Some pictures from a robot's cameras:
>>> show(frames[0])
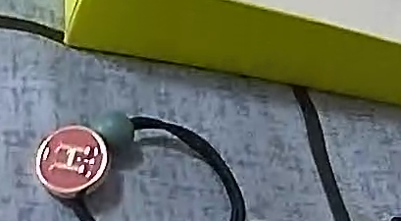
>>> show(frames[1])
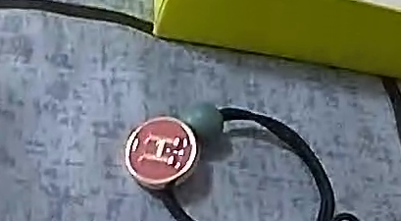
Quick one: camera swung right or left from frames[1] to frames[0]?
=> Right
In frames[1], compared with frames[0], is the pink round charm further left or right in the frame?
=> Right
